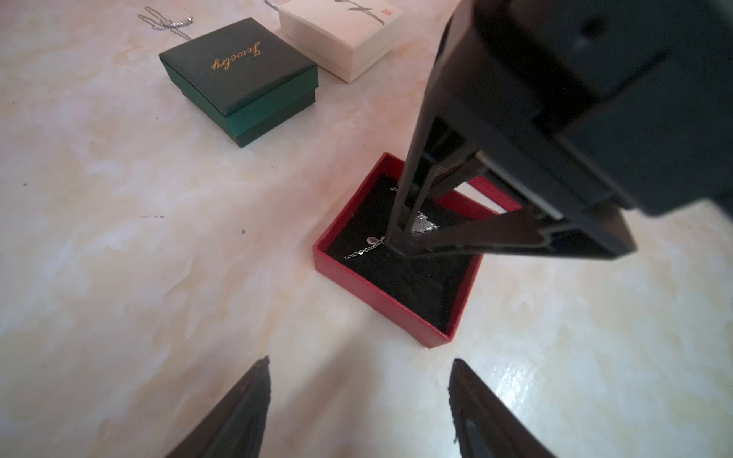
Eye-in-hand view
Question: From the camera's view, to reach the red box near 372,291, which way must the green box near 245,77 travel horizontally?
Answer: right

Question: For the green box near 245,77 to reach the red box near 372,291, which vertical direction in the image does it need to move?
Answer: down

Question: Moving left or right — which one takes the gripper toward the white box near 344,34?
Answer: left

Question: moving the gripper 18 mm forward: do the fingertips end up past the red box near 372,291? (Y/N)
Answer: N

Question: Does the red box near 372,291 lie closer to the camera than the white box near 344,34, or farther from it?
Answer: closer

